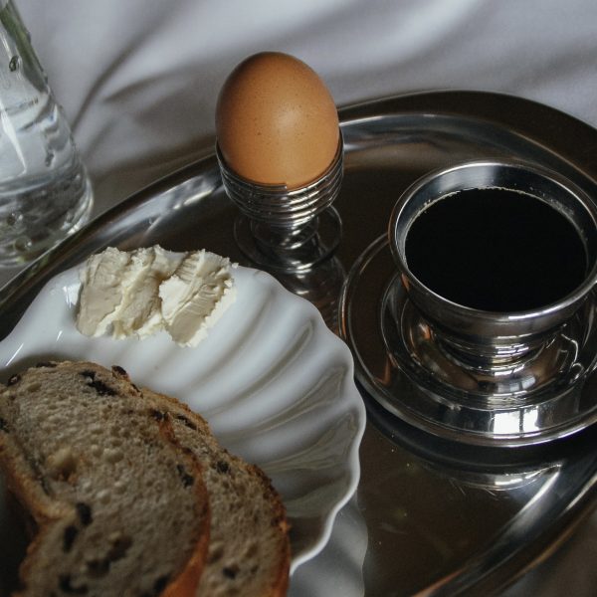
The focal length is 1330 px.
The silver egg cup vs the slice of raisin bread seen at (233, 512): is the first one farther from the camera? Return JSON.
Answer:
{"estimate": true}
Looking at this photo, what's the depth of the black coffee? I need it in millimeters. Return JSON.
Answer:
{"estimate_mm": 454}
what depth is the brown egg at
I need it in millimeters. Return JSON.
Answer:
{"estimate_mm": 473}
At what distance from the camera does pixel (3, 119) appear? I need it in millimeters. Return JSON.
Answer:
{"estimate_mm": 524}
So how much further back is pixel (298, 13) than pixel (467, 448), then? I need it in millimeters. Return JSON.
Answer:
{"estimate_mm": 173}
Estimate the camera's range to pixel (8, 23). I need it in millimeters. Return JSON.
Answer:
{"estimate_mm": 512}
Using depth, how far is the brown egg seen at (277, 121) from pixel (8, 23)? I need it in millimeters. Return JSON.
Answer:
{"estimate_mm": 119}
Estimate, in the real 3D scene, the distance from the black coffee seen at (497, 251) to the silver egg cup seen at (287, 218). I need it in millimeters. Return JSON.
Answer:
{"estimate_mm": 89}
